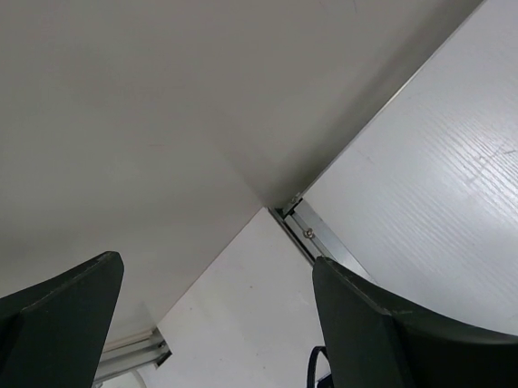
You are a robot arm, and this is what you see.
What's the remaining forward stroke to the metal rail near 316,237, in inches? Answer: Approximately 6.4 inches
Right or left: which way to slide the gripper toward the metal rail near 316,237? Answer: Right
